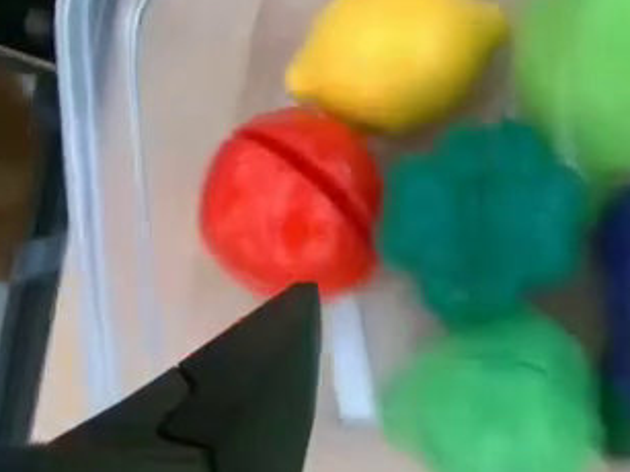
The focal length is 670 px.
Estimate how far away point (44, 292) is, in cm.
23.7
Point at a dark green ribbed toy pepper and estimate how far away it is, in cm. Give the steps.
Location: (483, 216)
Edges: (402, 269), (565, 167)
Size in pixels = √((565 − 402)² + (269 − 167)²) = 192 px
True size ≈ 4.4 cm
Distance from the camera = focal length × true size / size in pixels = 670 × 4.4 / 192 = 15.4 cm
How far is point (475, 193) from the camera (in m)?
0.15
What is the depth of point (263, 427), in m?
0.07
